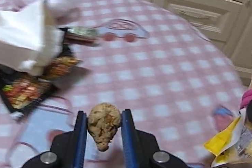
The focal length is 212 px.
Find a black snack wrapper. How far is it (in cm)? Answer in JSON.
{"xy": [29, 88], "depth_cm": 19.1}
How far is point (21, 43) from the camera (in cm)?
17.4
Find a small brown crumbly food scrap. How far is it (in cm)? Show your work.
Location: (103, 124)
Edges: (93, 140), (112, 104)
Size in pixels = sqrt((112 - 93)**2 + (140 - 104)**2) = 41 px
Physical size ~ 2.5 cm
Distance from the camera = focal length * physical size / size in pixels = 212 * 2.5 / 41 = 12.9 cm
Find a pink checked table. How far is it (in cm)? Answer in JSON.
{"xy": [169, 68], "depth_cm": 22.1}
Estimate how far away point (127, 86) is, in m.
0.20
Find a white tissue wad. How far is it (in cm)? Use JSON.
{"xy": [13, 37], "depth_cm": 17.5}
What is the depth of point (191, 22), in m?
0.88
